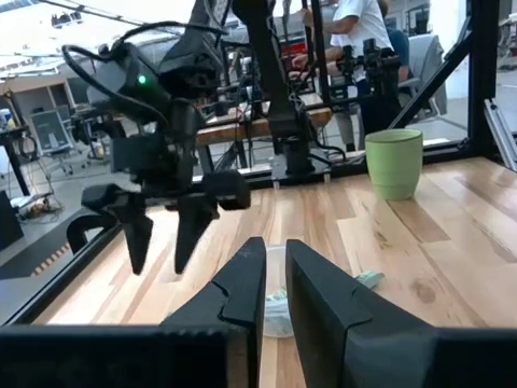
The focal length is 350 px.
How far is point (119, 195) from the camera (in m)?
0.391
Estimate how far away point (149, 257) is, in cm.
56.7
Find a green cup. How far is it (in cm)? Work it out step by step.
Pixel: (393, 144)
Opposite edges: (393, 129), (397, 199)
Span in the image = sqrt((397 - 393)^2 + (199 - 129)^2) = 70 px
Actual span ≈ 11.9 cm
Depth = focal length * actual span / span in the image = 350 * 11.9 / 70 = 59.5 cm
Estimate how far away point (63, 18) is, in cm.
422.5
